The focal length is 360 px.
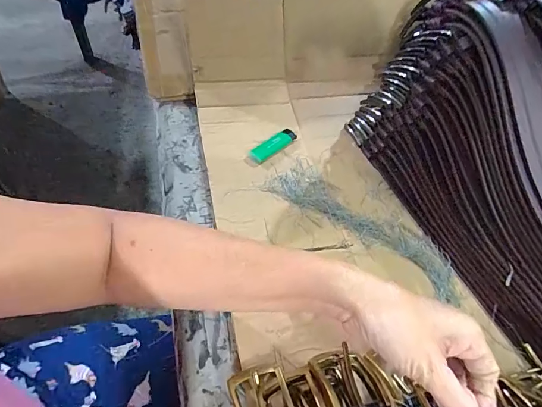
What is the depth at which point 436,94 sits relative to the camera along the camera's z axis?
1.327 feet

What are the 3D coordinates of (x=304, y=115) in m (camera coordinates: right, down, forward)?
(0.054, -0.143, 0.564)

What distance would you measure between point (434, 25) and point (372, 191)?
0.691 feet

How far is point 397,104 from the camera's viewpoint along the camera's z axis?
0.456 metres

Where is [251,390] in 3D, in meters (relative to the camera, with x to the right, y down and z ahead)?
(-0.016, 0.156, 0.310)

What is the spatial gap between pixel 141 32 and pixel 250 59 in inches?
7.51

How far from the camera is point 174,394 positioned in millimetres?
396

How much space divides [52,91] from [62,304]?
203.0 cm

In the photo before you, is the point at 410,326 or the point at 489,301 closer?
the point at 410,326

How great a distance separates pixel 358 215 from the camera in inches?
17.78

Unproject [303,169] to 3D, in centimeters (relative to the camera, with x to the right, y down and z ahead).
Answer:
(4.5, -4.9, 49.4)

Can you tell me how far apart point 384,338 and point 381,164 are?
1.016 feet

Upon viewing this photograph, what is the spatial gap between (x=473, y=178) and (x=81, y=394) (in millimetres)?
474

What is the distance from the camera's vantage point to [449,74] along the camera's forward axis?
0.386m

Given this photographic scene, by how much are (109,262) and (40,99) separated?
2.057 m

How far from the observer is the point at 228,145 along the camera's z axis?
0.509 meters

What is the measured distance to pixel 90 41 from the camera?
2.289 meters

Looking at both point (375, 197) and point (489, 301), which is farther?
point (375, 197)

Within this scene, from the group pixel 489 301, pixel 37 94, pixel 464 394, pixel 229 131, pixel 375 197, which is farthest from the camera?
pixel 37 94

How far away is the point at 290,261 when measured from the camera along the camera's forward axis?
0.265 metres

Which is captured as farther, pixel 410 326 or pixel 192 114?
pixel 192 114

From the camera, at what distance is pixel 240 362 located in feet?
1.058

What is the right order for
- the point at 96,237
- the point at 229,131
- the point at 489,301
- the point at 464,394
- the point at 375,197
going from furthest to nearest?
the point at 229,131 > the point at 375,197 > the point at 489,301 > the point at 96,237 > the point at 464,394
